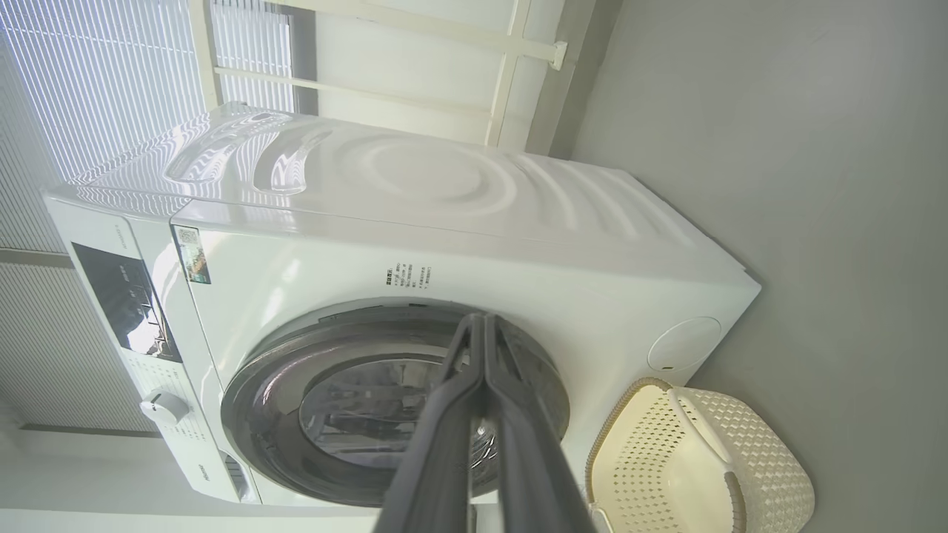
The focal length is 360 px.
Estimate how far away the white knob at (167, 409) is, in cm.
48.0
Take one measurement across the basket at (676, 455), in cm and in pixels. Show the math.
True size ≈ 28.4 cm
Edges: (589, 455), (792, 455)
Size in pixels = 792 - 589 = 203 px
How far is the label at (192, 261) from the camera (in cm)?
38.5
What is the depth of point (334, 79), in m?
1.205
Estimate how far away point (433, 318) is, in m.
0.426
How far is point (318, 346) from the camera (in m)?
0.423
